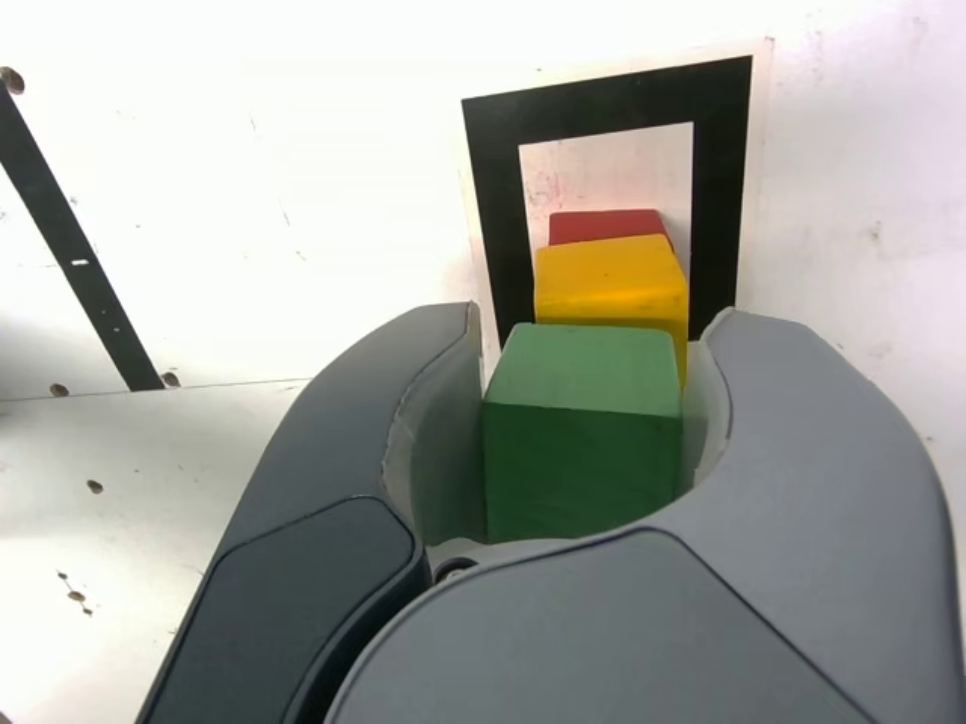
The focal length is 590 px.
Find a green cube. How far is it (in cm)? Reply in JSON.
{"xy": [554, 444], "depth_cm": 12.0}
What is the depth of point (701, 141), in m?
0.206
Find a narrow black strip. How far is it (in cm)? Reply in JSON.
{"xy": [55, 227], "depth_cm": 25.0}
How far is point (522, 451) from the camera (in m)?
0.122
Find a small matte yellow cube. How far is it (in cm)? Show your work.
Position in the image: (609, 282)
Edge pixels: (536, 309), (687, 309)
Size in pixels = 687 - 536 = 151 px
Physical size: about 4.0 cm
Depth = focal length * physical size / size in pixels = 590 * 4.0 / 151 = 15.6 cm
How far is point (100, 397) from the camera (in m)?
0.298
